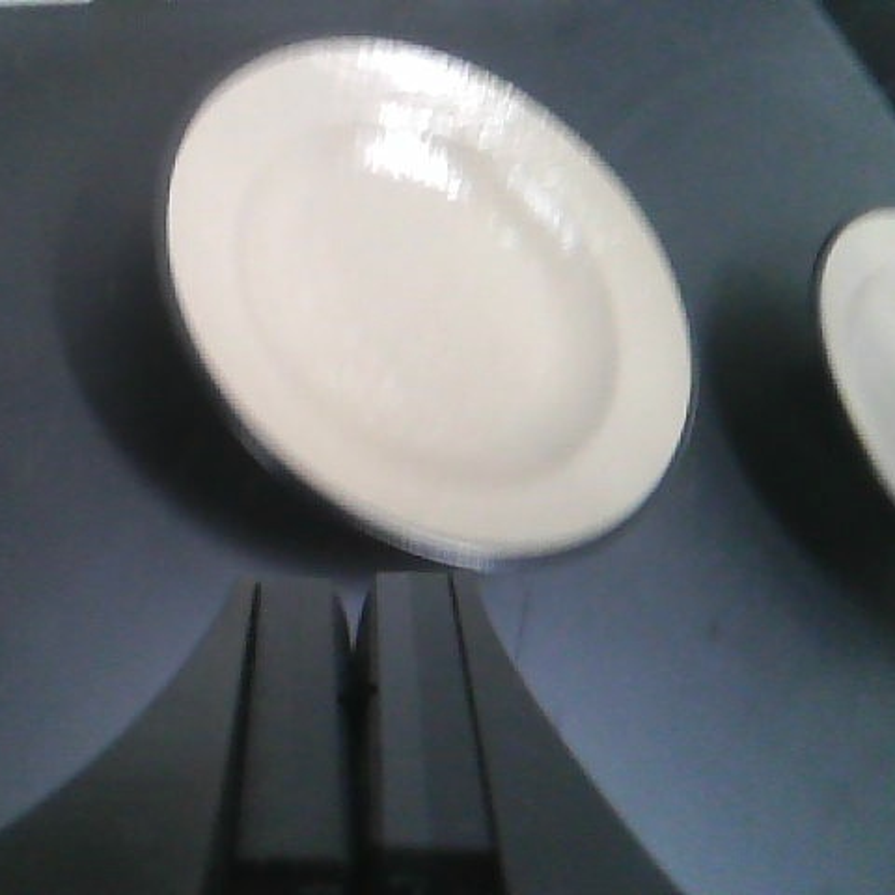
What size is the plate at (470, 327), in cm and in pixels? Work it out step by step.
True span ≈ 21.0 cm
Opposite edges: (186, 129), (667, 465)
Apparent span = sqrt((667 - 186)^2 + (465 - 129)^2) = 587 px
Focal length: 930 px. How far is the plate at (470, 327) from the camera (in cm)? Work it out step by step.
Depth = focal length * true span / apparent span = 930 * 21.0 / 587 = 33.3 cm
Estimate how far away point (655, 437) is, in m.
0.348
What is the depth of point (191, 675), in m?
0.092
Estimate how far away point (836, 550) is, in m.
0.444
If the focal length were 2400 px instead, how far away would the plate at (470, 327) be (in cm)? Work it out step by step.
Depth = focal length * true span / apparent span = 2400 * 21.0 / 587 = 85.9 cm
